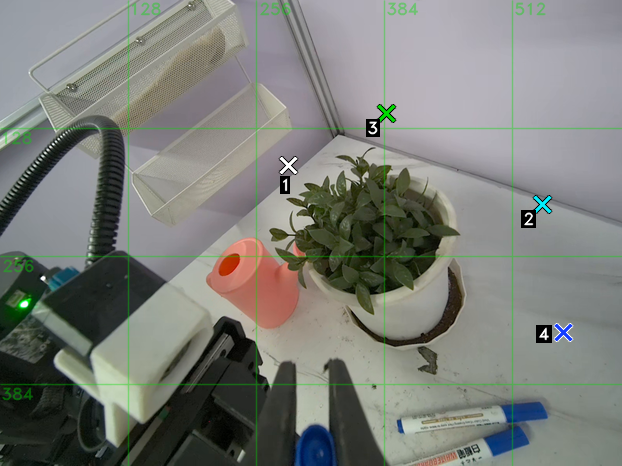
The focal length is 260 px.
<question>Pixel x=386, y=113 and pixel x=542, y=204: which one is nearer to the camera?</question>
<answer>pixel x=542, y=204</answer>
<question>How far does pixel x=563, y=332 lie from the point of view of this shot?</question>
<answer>28.5 cm</answer>
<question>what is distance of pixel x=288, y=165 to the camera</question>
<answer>75.6 cm</answer>
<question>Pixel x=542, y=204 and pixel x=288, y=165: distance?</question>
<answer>56.9 cm</answer>
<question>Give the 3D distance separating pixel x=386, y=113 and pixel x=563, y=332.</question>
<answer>46.0 cm</answer>
